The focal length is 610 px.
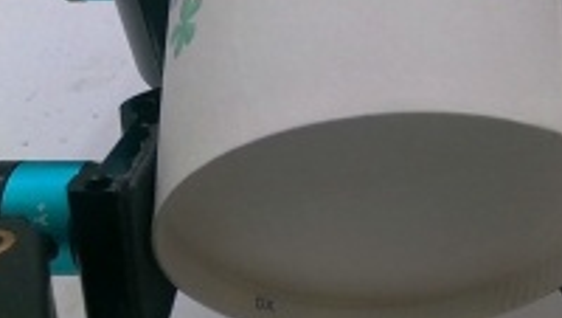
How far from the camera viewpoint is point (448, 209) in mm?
72

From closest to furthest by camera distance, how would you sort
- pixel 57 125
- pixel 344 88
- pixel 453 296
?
1. pixel 344 88
2. pixel 453 296
3. pixel 57 125

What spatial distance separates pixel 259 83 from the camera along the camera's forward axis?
0.063 meters

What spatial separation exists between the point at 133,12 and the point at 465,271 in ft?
0.238

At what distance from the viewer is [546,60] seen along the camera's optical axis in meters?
0.065

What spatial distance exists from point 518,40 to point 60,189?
0.062 m

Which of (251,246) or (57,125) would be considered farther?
(57,125)

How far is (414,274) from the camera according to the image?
8.4 cm

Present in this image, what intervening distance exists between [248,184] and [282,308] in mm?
28

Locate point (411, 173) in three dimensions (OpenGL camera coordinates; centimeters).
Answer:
(1.4, -0.1, -6.6)

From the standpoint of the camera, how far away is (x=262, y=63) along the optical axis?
6.4cm

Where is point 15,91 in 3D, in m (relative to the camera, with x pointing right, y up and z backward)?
(-0.163, 0.042, -0.377)

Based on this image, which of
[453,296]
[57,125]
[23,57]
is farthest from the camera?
[23,57]

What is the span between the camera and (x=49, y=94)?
14.83 inches

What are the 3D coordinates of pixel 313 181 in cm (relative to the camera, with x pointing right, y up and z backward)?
(0.4, -0.2, -6.7)

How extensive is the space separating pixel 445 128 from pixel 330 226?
2.1 cm

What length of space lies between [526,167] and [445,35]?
0.68 inches

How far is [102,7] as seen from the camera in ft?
1.577

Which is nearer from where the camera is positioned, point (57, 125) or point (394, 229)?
point (394, 229)

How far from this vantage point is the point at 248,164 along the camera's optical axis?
0.213 feet

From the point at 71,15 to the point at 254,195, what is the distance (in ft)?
1.439

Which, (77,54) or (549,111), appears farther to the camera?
(77,54)

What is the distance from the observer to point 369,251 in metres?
0.080
